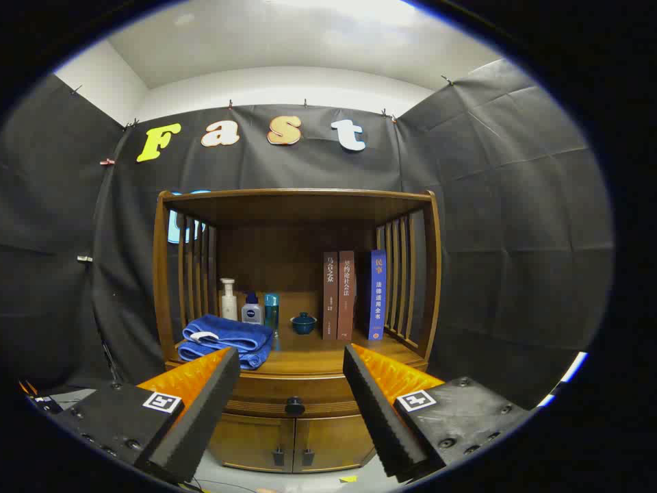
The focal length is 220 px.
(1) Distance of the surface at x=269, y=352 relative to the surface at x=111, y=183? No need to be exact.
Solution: Somewhere around 1.52 m.
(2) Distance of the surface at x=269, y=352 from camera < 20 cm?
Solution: no
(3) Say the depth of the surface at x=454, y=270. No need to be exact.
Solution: It's roughly 0.93 m from the lens.
